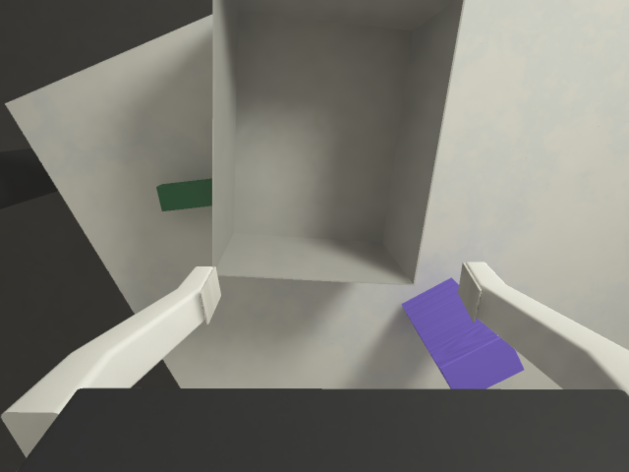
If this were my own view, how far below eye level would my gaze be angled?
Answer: 72 deg
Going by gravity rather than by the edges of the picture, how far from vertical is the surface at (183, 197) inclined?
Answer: 90 deg
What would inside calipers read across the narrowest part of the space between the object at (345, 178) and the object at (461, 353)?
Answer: 105mm
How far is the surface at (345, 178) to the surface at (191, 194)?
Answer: 209mm
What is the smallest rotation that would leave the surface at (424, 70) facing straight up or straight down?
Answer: 90 deg
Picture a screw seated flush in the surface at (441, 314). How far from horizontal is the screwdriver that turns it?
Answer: 0 deg
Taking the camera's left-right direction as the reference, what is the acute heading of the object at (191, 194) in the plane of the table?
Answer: 6 deg
